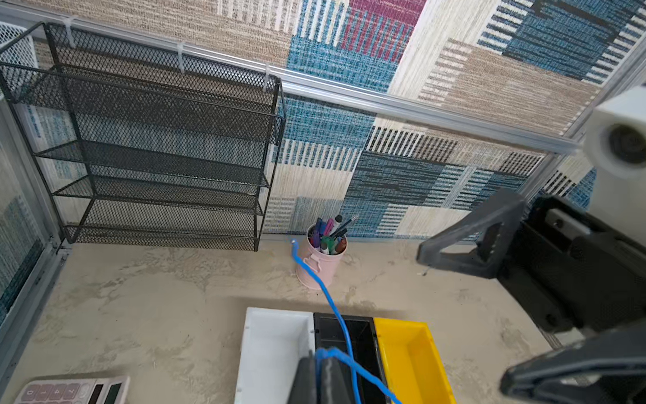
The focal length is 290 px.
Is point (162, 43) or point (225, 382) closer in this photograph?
point (162, 43)

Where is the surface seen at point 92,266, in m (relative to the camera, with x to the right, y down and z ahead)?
(-0.454, 0.120, 0.564)

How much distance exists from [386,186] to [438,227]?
0.919 ft

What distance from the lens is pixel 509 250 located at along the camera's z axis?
0.216 metres

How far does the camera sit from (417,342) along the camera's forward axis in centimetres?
59.7

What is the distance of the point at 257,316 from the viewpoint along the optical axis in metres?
0.507

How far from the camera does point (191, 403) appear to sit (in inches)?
17.69

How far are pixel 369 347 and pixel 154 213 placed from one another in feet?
1.692

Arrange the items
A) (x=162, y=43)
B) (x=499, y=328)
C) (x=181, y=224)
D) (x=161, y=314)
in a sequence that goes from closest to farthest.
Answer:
(x=162, y=43) → (x=161, y=314) → (x=181, y=224) → (x=499, y=328)

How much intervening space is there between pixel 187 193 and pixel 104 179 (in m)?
0.151

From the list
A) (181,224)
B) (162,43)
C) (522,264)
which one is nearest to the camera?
(522,264)

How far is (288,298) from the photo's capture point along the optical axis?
24.94 inches

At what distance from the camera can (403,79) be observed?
1.947 feet

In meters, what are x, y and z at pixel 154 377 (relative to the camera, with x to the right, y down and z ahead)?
(-0.272, 0.266, 0.460)

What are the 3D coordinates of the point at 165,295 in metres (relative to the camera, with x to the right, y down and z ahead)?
(-0.308, 0.172, 0.560)

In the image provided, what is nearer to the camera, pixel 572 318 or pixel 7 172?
pixel 572 318

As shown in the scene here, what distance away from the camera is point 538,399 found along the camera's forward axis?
0.133m

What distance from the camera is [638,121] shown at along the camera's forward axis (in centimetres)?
12.2

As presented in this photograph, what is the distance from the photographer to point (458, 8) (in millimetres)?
525

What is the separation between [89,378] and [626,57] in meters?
1.197

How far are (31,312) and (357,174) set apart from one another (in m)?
0.681

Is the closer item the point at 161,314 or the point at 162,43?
the point at 162,43

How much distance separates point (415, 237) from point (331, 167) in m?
0.403
